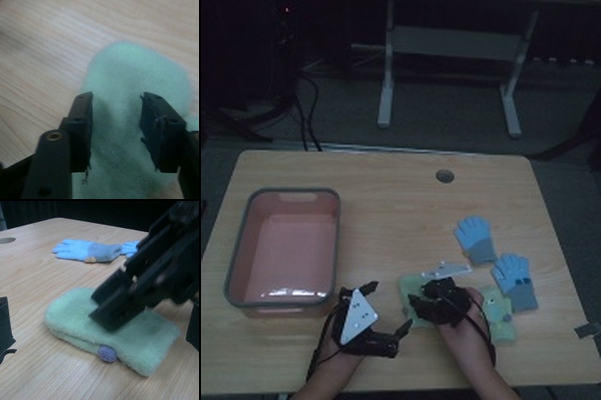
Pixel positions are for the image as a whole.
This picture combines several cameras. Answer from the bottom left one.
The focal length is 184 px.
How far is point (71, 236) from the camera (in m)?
0.444
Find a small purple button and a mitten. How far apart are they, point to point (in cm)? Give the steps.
Small purple button: at (108, 353), depth ≈ 14.5 cm
Mitten: at (148, 345), depth ≈ 14.2 cm
Offset in the image plane ≈ 3.1 cm
Depth offset = 14.5 - 14.2 = 0.3 cm
Straight-line distance = √(offset in the image plane² + depth offset²) = √(3.1² + 0.3²) = 3.1 cm
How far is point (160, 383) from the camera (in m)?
0.135
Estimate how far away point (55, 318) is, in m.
0.166
